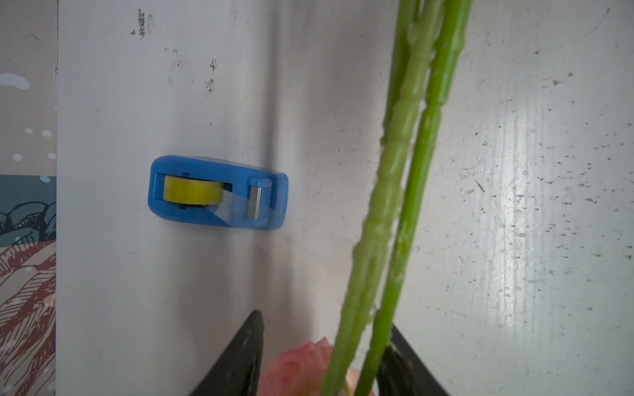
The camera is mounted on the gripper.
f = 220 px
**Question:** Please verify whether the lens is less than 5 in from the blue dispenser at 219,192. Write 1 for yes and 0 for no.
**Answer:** 0

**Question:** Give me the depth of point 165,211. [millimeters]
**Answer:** 195 mm

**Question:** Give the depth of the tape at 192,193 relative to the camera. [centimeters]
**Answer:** 17.8 cm

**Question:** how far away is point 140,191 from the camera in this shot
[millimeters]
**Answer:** 265 mm

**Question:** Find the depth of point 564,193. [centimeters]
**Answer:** 16.5 cm

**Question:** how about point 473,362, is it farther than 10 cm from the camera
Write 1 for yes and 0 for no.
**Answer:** 1

